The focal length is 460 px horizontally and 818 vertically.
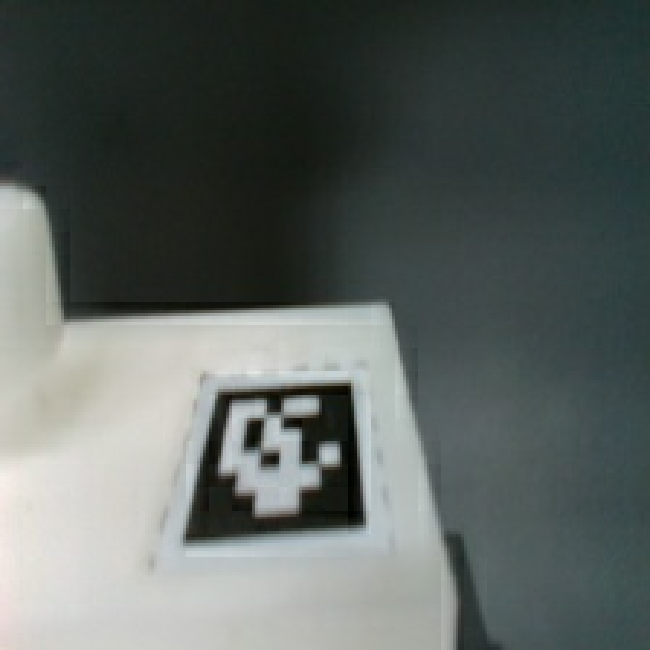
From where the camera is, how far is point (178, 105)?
0.390ft

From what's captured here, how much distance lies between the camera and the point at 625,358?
0.450ft

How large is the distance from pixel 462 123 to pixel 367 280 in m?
0.035

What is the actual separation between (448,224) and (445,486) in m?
0.048

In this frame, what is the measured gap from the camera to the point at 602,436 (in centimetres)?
14.3

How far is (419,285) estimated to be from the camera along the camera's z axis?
13.1cm

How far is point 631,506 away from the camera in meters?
0.149

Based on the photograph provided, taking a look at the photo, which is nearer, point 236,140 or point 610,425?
point 236,140

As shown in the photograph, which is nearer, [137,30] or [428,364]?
[137,30]

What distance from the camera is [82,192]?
12.3 cm

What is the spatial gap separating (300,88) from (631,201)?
0.093 meters

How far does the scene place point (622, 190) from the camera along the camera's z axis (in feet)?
0.414

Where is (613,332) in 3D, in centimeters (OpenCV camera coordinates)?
(8.4, 0.2, 13.5)

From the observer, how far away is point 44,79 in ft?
0.383

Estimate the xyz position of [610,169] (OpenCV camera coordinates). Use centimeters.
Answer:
(7.6, -2.3, 12.5)

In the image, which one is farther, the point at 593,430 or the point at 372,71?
the point at 593,430

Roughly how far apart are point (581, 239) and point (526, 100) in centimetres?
2.9

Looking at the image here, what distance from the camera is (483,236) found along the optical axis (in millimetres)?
128

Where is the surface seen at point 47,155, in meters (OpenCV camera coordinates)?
(-0.074, -0.024, 0.121)

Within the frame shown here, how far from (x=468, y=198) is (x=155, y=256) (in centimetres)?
8.7
